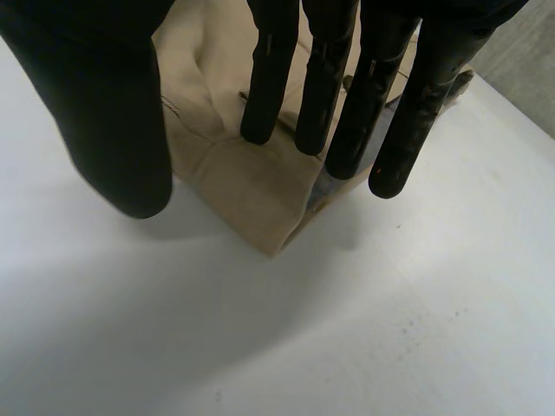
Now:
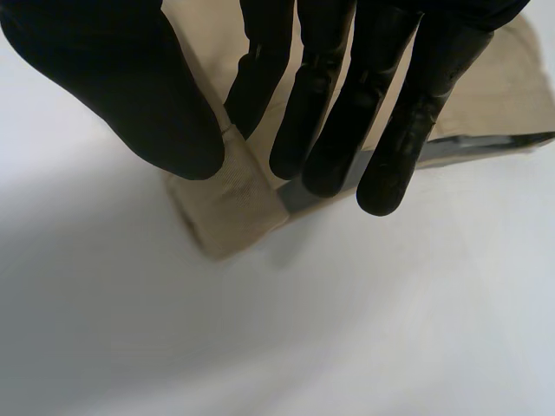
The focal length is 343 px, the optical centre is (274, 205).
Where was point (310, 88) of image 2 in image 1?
moved
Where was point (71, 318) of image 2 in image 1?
out of view
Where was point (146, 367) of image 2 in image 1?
out of view
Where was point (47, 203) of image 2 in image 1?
out of view
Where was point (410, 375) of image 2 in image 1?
out of view
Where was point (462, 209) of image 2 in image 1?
[471, 342]
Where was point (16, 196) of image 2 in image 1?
out of view
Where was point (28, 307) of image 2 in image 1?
out of view
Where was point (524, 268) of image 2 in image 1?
out of view
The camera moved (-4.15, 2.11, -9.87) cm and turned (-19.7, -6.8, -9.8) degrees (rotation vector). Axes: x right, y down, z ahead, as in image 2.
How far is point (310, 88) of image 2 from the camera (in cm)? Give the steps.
Same point in image 1: it moved, so can't triangulate
Depth ≈ 13.9 cm
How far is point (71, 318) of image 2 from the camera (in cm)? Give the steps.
Same point in image 1: out of view, so can't triangulate
Depth ≈ 15.1 cm
